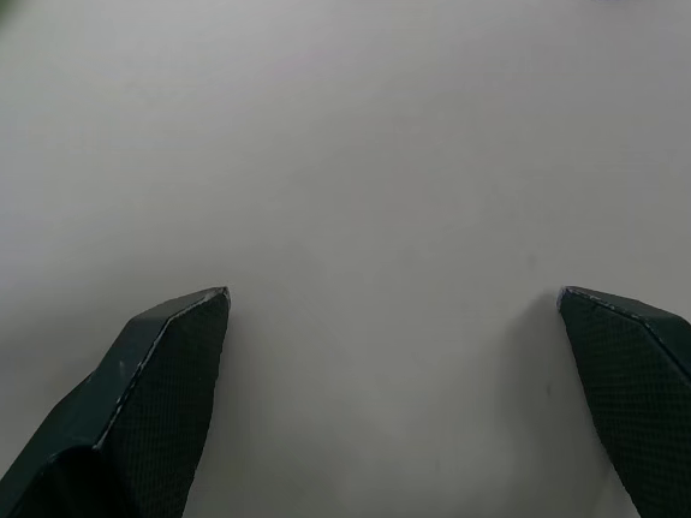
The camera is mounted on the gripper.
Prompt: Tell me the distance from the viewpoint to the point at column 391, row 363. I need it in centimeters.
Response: 9.9 cm

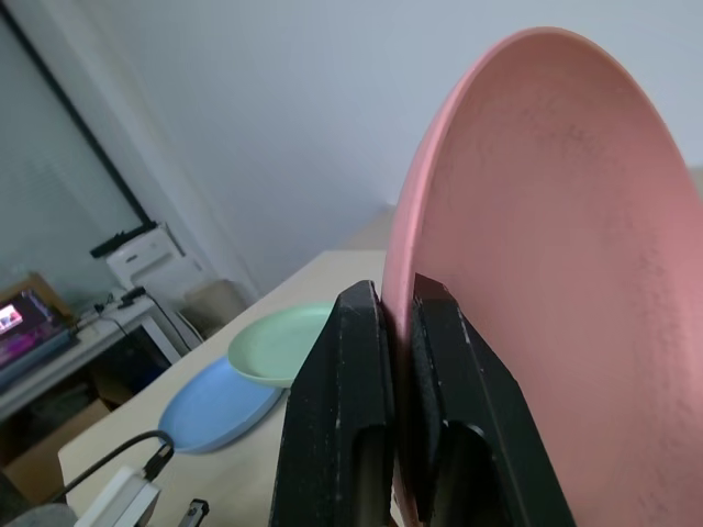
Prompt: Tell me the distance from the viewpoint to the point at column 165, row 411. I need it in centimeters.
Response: 56.6 cm

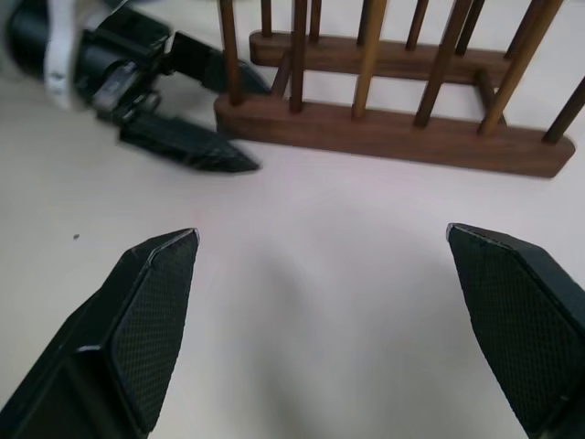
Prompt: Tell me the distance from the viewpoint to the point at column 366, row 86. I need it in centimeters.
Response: 19.5 cm

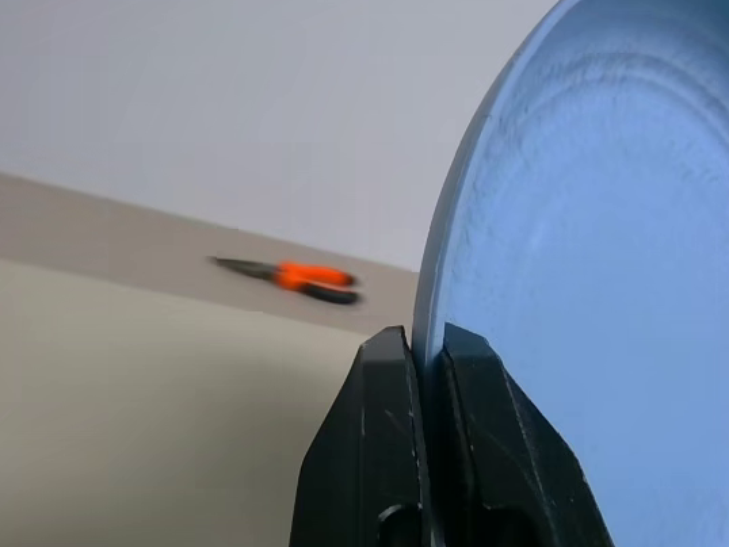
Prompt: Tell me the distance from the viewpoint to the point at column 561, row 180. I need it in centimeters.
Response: 13.5 cm

